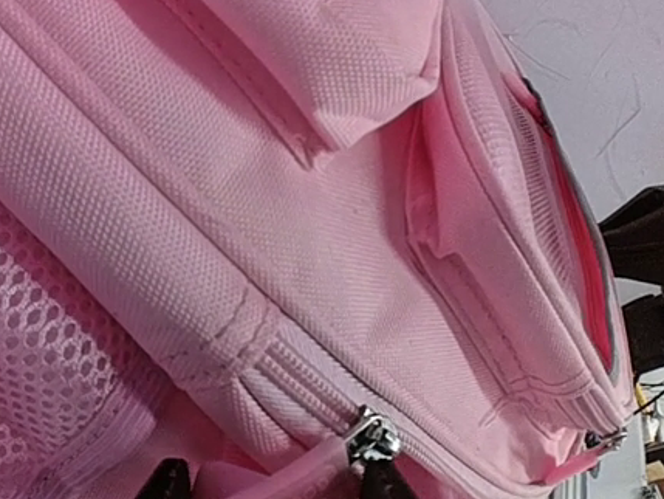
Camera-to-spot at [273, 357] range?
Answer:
3.4 in.
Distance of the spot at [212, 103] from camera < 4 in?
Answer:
Yes.
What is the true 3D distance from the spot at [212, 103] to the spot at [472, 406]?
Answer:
3.9 in.
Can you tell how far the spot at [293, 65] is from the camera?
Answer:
3.0 in.
